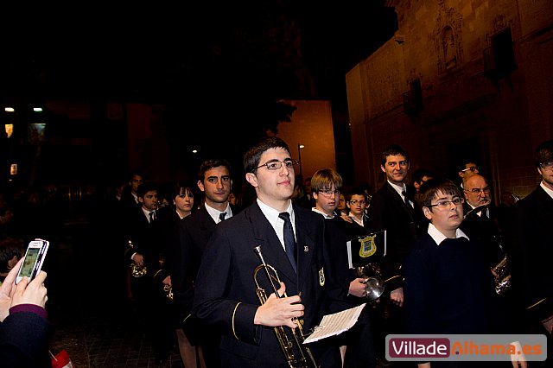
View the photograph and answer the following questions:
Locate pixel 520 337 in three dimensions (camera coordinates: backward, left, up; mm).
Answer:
(-3031, -1865, -1172)

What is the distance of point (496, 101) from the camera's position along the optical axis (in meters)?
14.5

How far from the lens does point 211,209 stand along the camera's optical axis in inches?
177

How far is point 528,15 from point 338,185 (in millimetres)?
11892

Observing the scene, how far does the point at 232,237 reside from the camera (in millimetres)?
2570

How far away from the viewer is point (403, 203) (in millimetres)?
4941

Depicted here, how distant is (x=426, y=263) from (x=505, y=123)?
523 inches

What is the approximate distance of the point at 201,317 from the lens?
7.90 ft

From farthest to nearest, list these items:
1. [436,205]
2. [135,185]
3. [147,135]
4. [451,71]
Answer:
[147,135]
[451,71]
[135,185]
[436,205]

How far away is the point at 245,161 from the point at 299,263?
2.79 ft

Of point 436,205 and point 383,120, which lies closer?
point 436,205

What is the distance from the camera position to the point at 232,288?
2.58 metres

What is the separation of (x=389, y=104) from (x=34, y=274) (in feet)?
71.8

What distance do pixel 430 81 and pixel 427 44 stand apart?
1.73 m

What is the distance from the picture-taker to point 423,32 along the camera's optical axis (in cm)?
1834

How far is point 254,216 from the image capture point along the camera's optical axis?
2.71 metres

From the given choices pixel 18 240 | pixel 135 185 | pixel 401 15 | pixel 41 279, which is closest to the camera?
pixel 41 279

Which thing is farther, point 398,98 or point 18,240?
point 398,98

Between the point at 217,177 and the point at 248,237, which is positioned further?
the point at 217,177

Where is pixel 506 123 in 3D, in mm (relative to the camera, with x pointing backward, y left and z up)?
(-14078, -8172, 2162)

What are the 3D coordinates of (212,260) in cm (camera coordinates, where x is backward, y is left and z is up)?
(-254, 41, -49)

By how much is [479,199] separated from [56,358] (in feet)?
17.4

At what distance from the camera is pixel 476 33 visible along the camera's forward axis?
1489 cm
